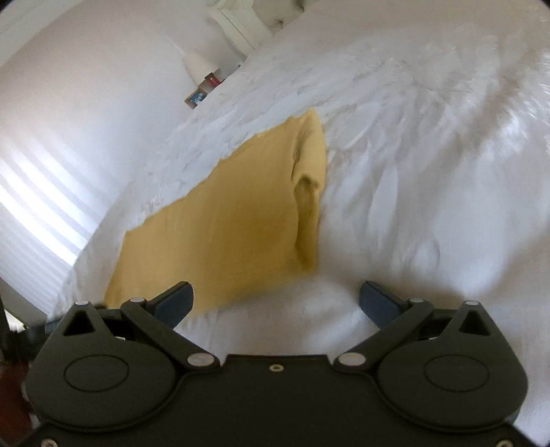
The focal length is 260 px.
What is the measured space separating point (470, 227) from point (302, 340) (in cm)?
10.9

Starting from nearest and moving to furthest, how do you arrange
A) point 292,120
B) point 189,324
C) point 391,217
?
point 391,217 < point 189,324 < point 292,120

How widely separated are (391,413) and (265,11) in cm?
137.8

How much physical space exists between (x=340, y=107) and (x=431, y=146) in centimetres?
14.6

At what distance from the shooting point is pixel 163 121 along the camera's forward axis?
4.616 ft

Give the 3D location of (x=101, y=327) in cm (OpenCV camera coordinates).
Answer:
(-5.6, 3.1, 6.1)

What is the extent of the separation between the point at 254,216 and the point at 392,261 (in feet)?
0.413

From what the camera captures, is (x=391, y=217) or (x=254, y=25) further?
(x=254, y=25)

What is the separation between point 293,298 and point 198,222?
183 mm

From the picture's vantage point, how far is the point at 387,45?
0.956 feet

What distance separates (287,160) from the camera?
23.1 cm

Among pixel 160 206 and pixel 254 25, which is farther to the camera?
pixel 254 25

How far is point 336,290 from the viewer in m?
0.137

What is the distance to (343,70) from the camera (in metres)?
0.324

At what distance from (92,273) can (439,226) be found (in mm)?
775

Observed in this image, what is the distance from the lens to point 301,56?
0.524 metres

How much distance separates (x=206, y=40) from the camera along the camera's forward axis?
4.020 feet

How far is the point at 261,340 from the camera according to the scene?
0.145m

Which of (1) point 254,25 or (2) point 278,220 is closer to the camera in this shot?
(2) point 278,220

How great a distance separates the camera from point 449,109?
0.493ft

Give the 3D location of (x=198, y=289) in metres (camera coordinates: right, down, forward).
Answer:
(-0.070, 0.053, 0.209)

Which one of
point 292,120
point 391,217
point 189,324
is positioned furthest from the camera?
point 292,120

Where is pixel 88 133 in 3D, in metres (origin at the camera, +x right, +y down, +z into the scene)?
(-1.117, -0.562, 1.103)
